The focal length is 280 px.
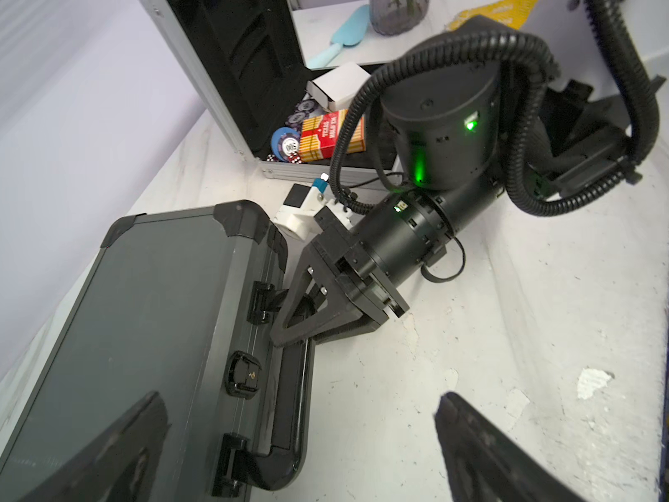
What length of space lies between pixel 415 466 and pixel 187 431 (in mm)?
180

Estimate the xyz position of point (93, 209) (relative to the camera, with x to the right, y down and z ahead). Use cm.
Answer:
(-44.1, -7.0, 47.0)

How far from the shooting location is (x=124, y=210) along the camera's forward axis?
0.51 meters

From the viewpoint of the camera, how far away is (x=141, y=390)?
0.21 m

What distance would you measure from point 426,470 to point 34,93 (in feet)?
2.15

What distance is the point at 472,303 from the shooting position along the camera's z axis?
28.2 centimetres

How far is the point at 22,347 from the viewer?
0.43m

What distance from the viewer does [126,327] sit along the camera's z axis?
0.810 ft

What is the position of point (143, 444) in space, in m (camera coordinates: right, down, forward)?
(-0.056, 0.052, 0.077)

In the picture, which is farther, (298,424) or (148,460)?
(298,424)

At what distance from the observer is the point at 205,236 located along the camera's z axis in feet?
0.89

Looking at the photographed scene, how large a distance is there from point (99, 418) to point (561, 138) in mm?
381

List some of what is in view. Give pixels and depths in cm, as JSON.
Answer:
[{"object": "smaller silver case", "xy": [215, 87], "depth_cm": 31.3}]

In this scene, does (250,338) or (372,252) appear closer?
(372,252)

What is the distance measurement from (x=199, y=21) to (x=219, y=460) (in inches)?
15.29

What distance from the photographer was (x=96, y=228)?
1.585ft

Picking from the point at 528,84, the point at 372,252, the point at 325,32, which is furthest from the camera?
the point at 325,32

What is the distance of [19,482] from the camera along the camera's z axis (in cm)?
20.4
